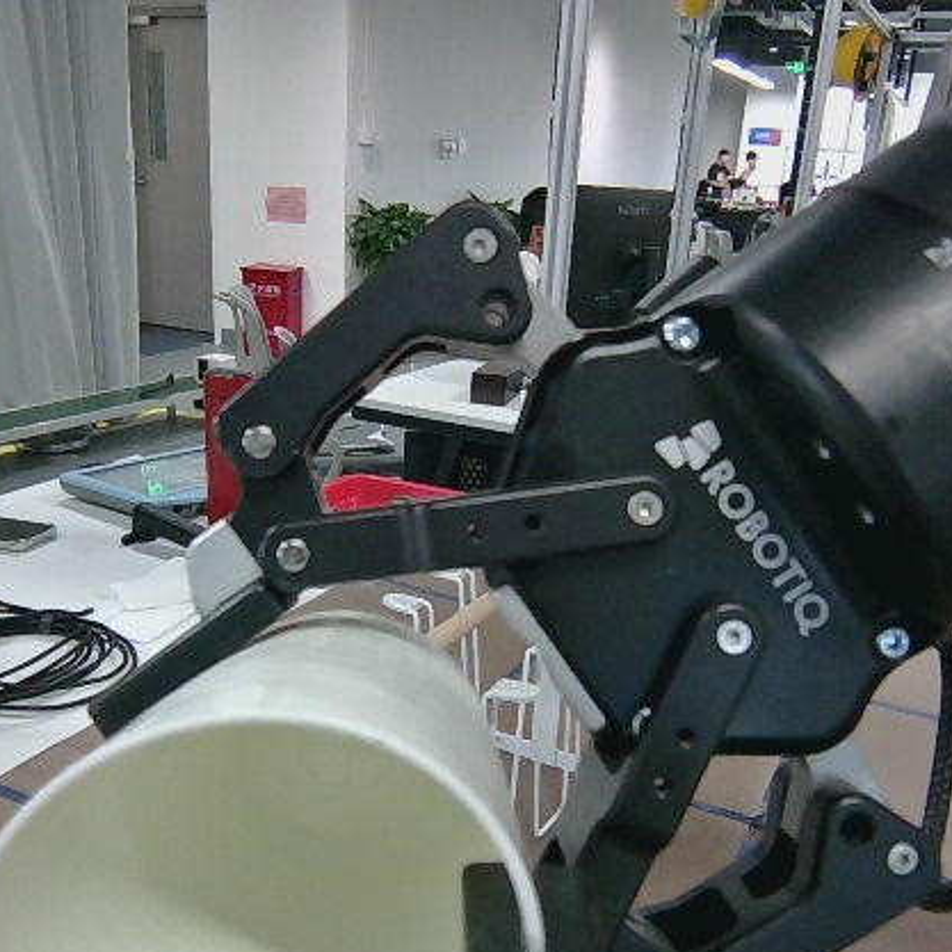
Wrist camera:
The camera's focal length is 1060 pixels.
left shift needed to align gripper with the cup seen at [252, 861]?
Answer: yes
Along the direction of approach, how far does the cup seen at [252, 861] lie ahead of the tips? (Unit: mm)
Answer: 45 mm
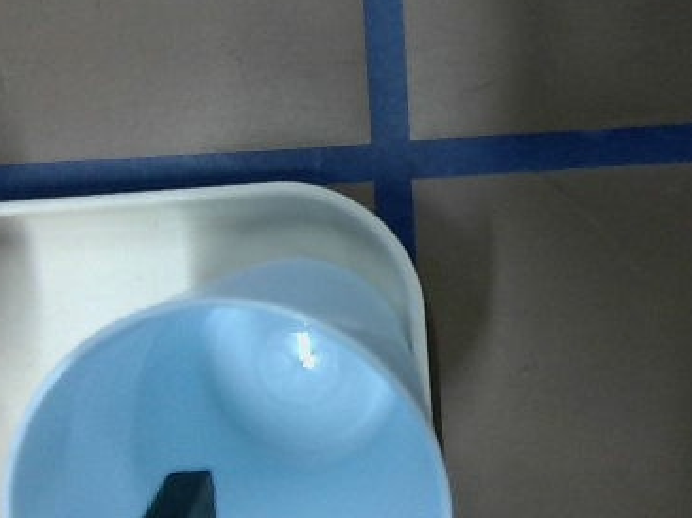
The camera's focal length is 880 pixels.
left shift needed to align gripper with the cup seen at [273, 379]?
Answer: yes
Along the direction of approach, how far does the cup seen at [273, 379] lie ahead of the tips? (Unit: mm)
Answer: 71 mm
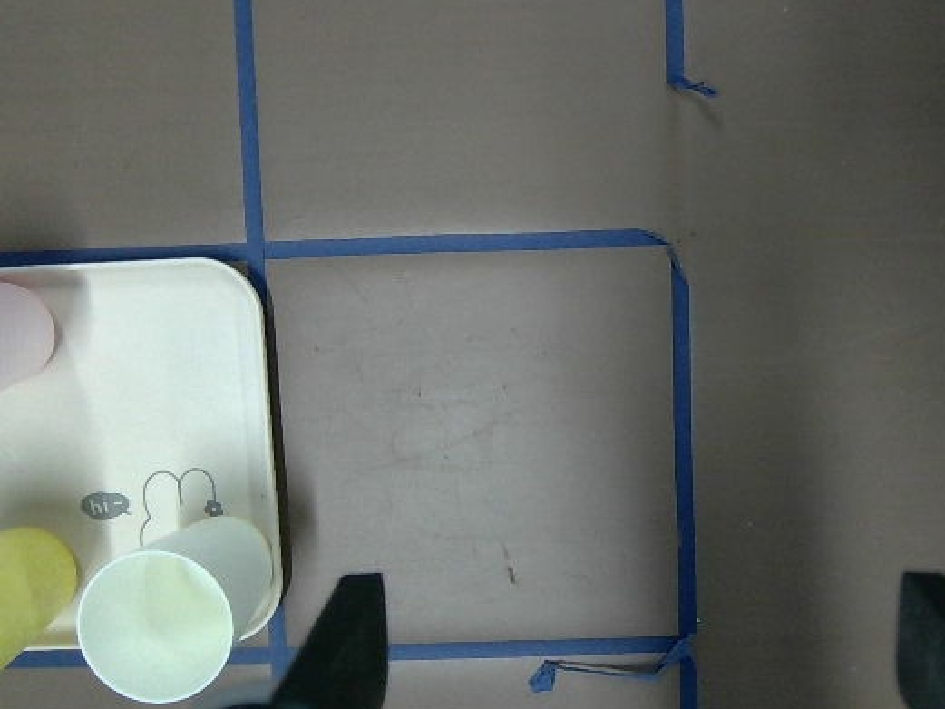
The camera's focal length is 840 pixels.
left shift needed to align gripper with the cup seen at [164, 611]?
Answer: yes
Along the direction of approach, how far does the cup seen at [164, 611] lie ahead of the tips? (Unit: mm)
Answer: 290 mm
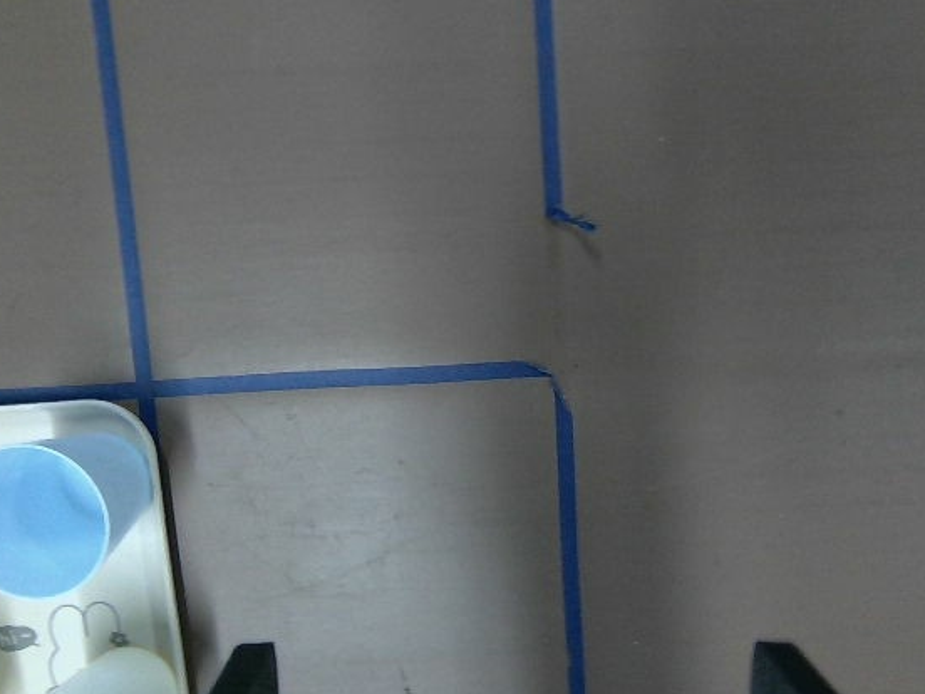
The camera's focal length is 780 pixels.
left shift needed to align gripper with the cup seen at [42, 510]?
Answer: yes
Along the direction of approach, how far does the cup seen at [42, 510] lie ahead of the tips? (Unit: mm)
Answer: 267 mm
